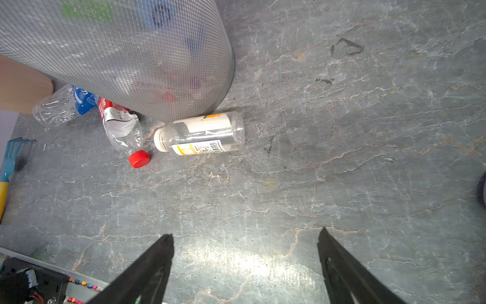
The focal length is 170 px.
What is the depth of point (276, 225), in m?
0.26
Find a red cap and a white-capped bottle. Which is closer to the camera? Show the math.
Red cap: pixel (139, 158), depth ~ 31.5 cm
White-capped bottle: pixel (213, 133), depth ~ 25.3 cm
Comparison: 25.3 < 31.5
Closer: white-capped bottle
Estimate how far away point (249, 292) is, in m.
0.25
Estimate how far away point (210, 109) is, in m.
0.32
